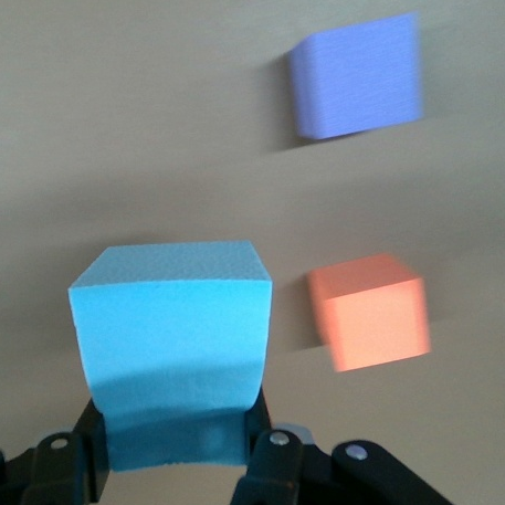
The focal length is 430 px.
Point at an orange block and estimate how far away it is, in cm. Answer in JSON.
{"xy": [366, 300], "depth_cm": 29.0}
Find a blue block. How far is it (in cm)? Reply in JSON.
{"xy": [356, 80], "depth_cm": 24.1}
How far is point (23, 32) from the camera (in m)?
0.292
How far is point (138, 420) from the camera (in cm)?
12.8
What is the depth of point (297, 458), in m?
0.108
